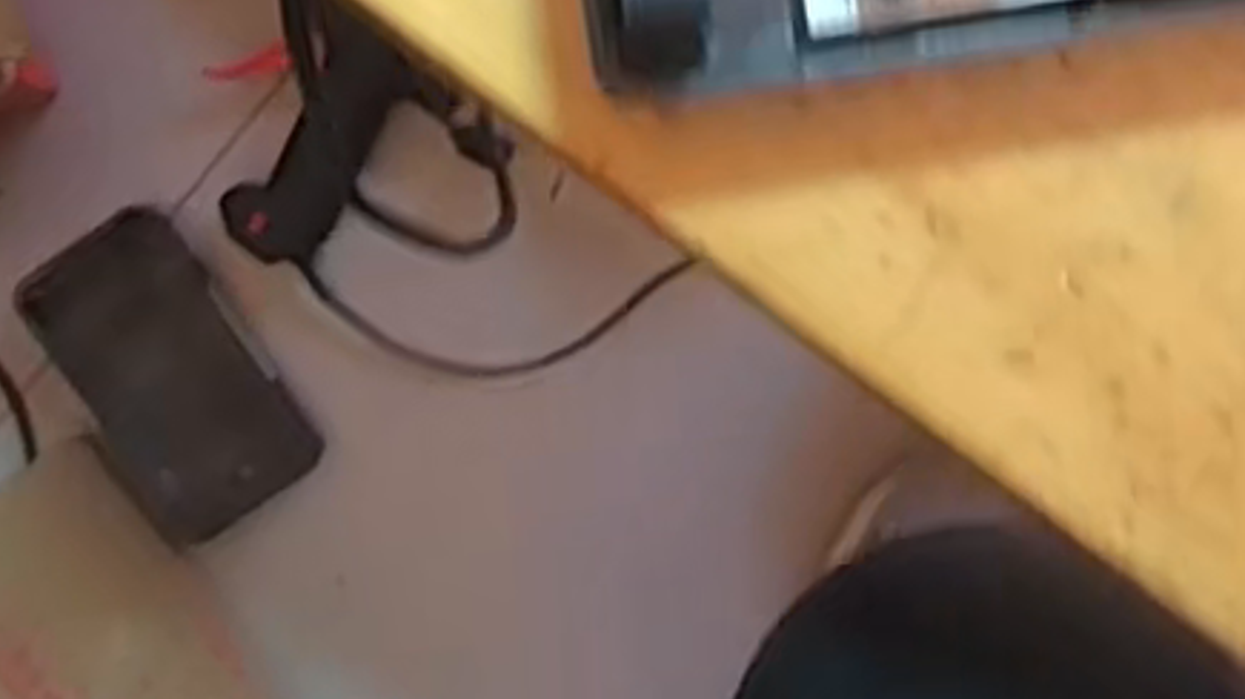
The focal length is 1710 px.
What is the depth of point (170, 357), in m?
0.840
